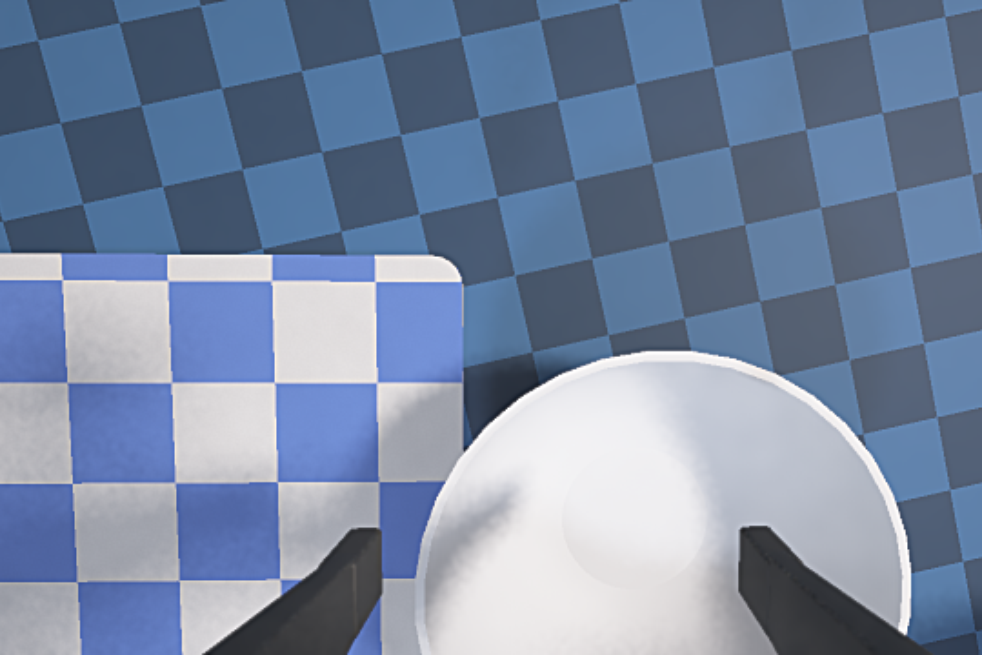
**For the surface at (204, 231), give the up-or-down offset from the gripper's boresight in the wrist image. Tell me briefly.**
3.8 in up relative to the gripper axis.

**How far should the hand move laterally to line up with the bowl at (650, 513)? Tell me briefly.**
Approximately 1.6 in to the right.

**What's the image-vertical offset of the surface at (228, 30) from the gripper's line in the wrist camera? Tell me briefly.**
7.1 in up relative to the gripper axis.

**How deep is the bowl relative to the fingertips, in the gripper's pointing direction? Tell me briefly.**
About 3.7 in, forward only.

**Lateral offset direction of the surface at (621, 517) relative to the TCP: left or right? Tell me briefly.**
Right, I think.

